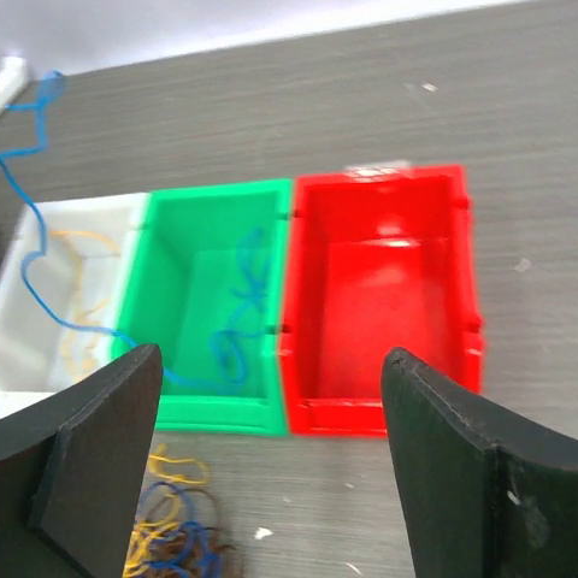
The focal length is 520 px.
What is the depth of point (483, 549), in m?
0.077
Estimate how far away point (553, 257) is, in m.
0.391
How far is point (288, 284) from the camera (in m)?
0.347
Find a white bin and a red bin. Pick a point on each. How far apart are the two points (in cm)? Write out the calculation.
White bin: pixel (34, 355), depth: about 44.2 cm
Red bin: pixel (381, 276), depth: about 41.9 cm
Gap in the image plane: about 29.8 cm
Depth gap = 44.2 - 41.9 = 2.3 cm
Total distance = sqrt(gap in the image plane^2 + depth gap^2) = sqrt(29.8^2 + 2.3^2) = 29.9 cm
